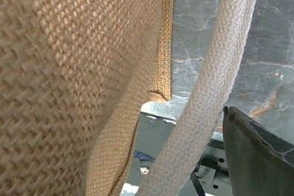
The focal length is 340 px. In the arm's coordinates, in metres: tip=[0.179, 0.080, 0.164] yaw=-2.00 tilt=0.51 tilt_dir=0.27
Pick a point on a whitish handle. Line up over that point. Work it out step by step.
Whitish handle: at (228, 26)
Spot straight below the gripper: (220, 12)
Error right in the picture ~ 0.027 m
Error up in the picture ~ 0.044 m (as if seen from straight overhead; perspective puts the point's pixel below the landing spot)
Picture right, in the arm's axes = (cos(yaw), sin(yaw)) = (cos(-2.00), sin(-2.00)) = (-0.416, -0.909)
Picture up, in the arm's axes = (-sin(yaw), cos(yaw)) = (0.909, -0.416)
Move = error right * picture right + error up * picture up = 0.027 * (-0.416, -0.909) + 0.044 * (0.909, -0.416) = (0.029, -0.043) m
Target = tip + move = (0.179, 0.080) + (0.029, -0.043) = (0.208, 0.037) m
Distance to move = sqrt(0.029**2 + (-0.043)**2) = 0.052 m
Lined up before the move (within 0.02 m)? 0.052 >= 0.02, so no
